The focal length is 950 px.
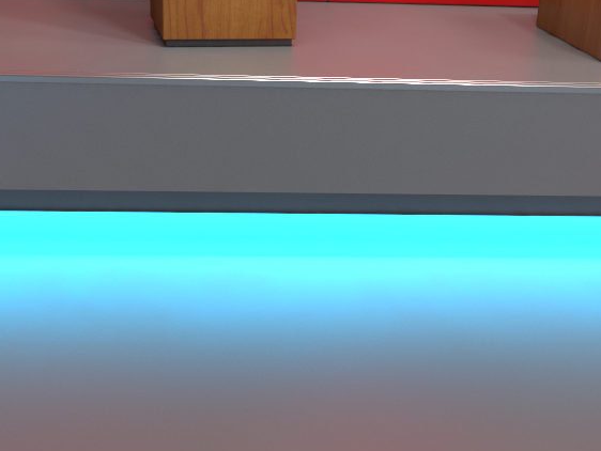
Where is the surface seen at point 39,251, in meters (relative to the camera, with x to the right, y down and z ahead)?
(-0.36, 0.04, 1.31)

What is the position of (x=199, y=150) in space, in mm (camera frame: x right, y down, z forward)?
(-132, -99, 1236)

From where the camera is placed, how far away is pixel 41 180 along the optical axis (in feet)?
4.06

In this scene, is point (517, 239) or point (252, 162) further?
point (517, 239)

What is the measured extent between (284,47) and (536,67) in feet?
1.24

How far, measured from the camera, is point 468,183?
4.18 feet

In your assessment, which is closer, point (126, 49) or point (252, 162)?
point (252, 162)

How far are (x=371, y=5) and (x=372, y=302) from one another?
0.92 m

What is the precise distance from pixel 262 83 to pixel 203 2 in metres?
0.26

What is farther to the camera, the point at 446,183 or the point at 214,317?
the point at 446,183

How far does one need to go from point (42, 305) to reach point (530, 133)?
0.66 m

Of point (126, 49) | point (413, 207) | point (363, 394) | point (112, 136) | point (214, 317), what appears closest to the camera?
point (363, 394)

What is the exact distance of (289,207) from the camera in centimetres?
148

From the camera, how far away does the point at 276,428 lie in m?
0.92

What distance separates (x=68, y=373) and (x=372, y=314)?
365 mm

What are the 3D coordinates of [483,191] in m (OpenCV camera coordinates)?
(0.25, -0.05, 1.28)

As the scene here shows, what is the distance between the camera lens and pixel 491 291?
1232 millimetres

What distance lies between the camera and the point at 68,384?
0.99 metres

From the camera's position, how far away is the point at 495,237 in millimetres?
1409

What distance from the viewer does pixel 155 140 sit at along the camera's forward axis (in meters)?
1.23

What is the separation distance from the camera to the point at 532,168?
4.17ft

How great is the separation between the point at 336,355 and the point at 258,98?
1.17 ft

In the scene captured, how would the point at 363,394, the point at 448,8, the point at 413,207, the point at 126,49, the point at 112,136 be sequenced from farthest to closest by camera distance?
the point at 448,8 → the point at 413,207 → the point at 126,49 → the point at 112,136 → the point at 363,394
